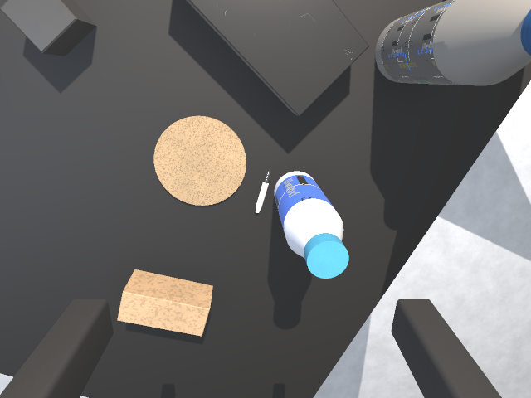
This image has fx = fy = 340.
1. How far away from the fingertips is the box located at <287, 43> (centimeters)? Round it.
24 cm.
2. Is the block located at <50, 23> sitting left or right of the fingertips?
Left.
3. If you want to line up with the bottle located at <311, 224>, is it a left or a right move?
Right.
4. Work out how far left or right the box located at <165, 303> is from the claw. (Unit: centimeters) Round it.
Left by 10 cm.
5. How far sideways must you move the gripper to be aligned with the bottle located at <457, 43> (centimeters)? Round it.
Right by 13 cm.
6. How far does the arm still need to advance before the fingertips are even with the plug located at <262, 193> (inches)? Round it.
10 in.
